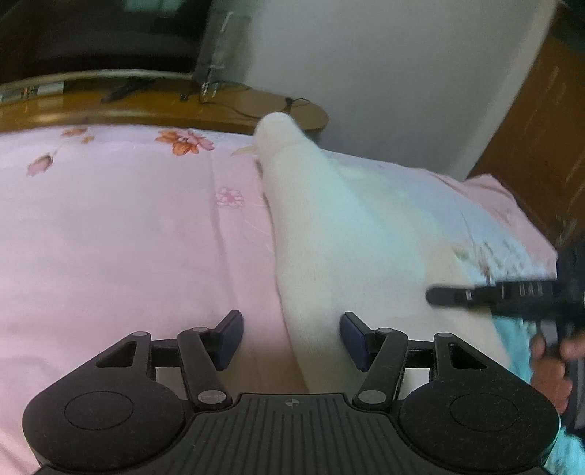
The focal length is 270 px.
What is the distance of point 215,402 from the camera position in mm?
60

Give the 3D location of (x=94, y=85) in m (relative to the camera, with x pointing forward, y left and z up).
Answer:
(0.487, 0.534, 0.450)

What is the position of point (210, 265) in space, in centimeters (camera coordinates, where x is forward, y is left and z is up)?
(16.8, 5.2, -0.8)

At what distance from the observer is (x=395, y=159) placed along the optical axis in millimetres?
1302

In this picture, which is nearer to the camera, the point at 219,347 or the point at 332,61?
the point at 219,347

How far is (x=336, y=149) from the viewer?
1.167 meters

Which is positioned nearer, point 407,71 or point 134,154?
point 134,154

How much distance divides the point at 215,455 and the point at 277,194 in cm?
19.7

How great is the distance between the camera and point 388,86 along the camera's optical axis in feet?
3.216

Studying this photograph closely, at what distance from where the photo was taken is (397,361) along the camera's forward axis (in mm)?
79

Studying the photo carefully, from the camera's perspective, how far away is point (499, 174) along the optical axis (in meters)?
1.266

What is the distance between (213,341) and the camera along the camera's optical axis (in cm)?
10.4

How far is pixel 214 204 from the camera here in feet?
0.687

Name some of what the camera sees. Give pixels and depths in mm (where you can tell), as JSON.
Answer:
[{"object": "garment", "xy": [329, 234]}, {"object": "bed", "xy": [109, 234], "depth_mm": 152}, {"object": "curved wooden bench", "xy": [153, 109], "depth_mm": 505}, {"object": "brown wooden door", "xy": [542, 138]}, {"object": "black cable", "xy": [289, 103]}]

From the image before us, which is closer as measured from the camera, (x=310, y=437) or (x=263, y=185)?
(x=310, y=437)

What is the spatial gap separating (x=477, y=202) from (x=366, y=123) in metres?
0.712

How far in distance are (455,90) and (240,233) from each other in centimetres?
146.3

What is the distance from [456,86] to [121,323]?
5.133 feet
